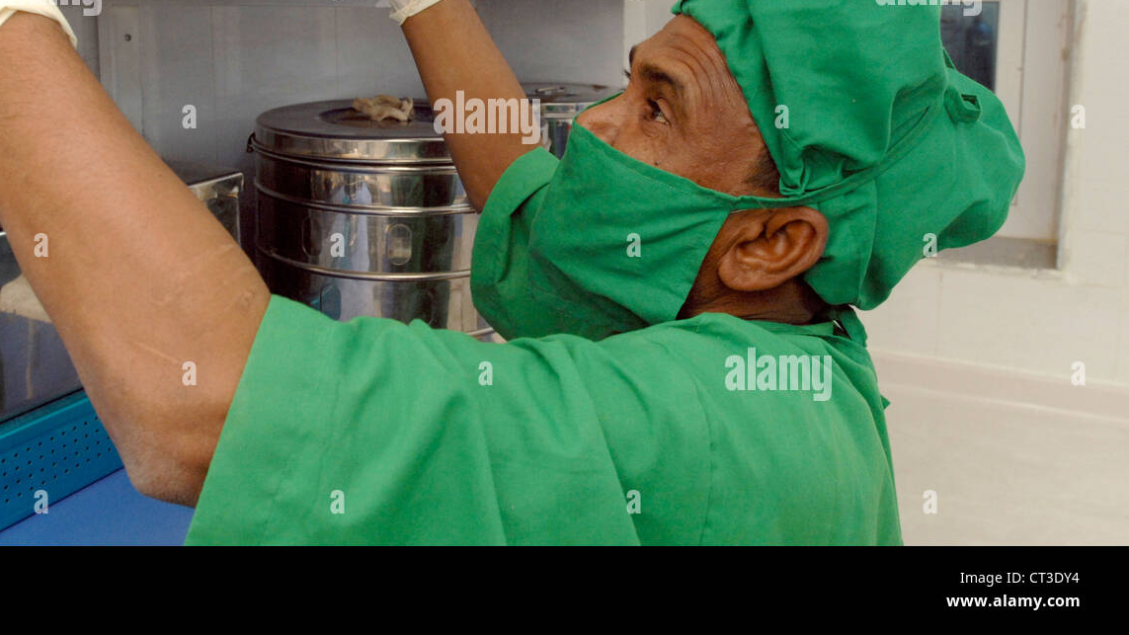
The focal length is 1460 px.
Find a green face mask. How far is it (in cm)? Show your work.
Position in the image: (614, 245)
Edges: (499, 330), (693, 184)
Size in pixels = sqrt((693 - 499)^2 + (330 - 184)^2) = 243 px
True size: about 17.7 cm
Depth = focal length * true size / size in pixels = 1460 * 17.7 / 243 = 106.3 cm
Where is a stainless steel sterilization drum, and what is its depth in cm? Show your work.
Position in the image: (362, 215)
Edges: (260, 118), (478, 323)
Size in pixels = sqrt((478 - 260)^2 + (323 - 118)^2) = 299 px
True size: about 29.5 cm
Depth = focal length * true size / size in pixels = 1460 * 29.5 / 299 = 144.0 cm
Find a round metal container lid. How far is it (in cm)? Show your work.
Position in the image: (350, 133)
Edges: (255, 125), (444, 143)
Size in pixels = sqrt((444 - 255)^2 + (143 - 125)^2) = 190 px
True size: about 18.9 cm
Depth = focal length * true size / size in pixels = 1460 * 18.9 / 190 = 145.2 cm
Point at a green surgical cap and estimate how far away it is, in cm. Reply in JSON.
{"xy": [860, 105], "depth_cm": 96.8}
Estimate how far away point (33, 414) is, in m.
1.23
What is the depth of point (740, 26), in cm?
101.3
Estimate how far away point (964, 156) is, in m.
1.03
